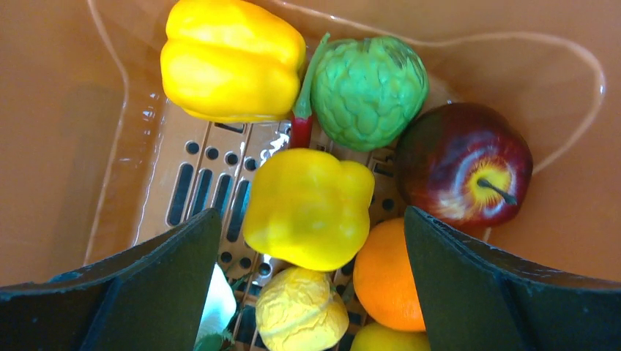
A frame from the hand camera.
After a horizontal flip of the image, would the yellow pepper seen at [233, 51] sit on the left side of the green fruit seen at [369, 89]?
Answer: No
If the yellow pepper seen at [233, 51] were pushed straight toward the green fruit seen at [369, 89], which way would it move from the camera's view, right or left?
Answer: Right
